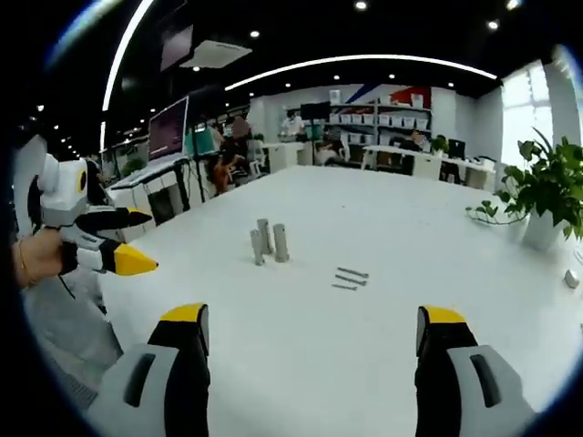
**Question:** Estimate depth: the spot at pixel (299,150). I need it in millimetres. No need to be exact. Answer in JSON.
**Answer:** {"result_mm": 3936}

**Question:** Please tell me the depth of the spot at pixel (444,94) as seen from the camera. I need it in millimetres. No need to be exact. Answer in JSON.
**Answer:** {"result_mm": 3299}

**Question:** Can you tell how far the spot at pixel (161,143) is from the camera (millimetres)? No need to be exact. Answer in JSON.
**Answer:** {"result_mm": 604}

